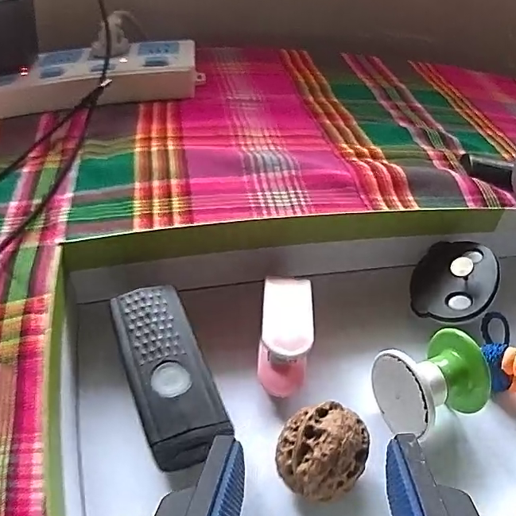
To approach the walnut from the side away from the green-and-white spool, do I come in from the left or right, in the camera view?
Left.

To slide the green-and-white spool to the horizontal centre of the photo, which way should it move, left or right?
Left.

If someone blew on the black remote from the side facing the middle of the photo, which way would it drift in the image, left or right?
Left.

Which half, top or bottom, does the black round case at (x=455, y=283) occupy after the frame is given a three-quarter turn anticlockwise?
Bottom.

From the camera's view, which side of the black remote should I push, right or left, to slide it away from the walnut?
Right.

